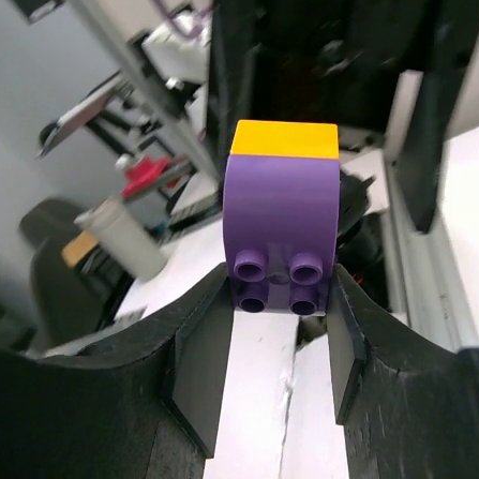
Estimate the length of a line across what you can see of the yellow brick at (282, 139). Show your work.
Real size ≈ 3.1 cm
Endpoints: (234, 137), (338, 142)
Size in the image = √((338 − 234)² + (142 − 137)²) = 104 px
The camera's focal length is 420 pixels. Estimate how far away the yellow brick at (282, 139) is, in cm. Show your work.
Depth = focal length × real size / size in the image = 420 × 3.1 / 104 = 12.5 cm
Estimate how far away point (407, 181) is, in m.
0.19
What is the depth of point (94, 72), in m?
2.27
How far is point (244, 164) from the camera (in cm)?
11.8
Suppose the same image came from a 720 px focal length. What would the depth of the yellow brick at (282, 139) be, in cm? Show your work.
Depth = focal length × real size / size in the image = 720 × 3.1 / 104 = 21.5 cm
